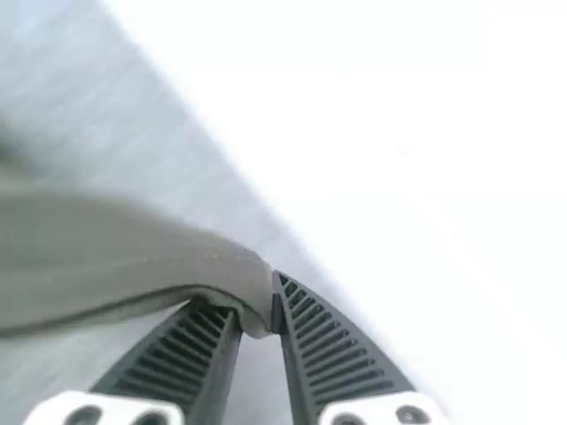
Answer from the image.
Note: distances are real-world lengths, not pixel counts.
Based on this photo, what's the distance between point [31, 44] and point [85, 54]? Somewhere around 5.8 cm.
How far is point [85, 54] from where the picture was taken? 48.6 cm.
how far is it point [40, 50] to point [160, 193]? Close to 20.5 cm.
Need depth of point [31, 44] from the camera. 44.5 cm.
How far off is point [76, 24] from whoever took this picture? 49.7 cm or so.
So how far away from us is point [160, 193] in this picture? Roughly 47.3 cm.
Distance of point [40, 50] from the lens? It's roughly 44.9 cm from the lens.
